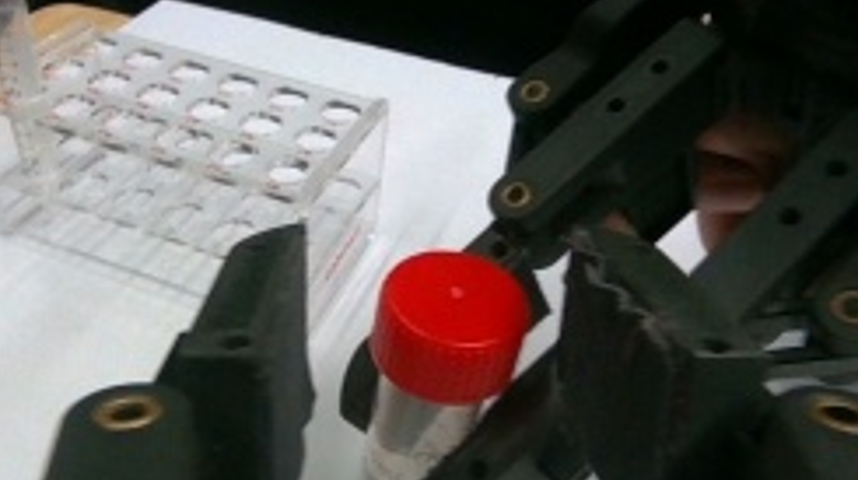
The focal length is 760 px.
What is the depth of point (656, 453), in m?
0.073
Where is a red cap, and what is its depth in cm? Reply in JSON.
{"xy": [453, 303], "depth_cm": 10.5}
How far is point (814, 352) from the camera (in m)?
0.105
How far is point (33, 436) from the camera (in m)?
0.268
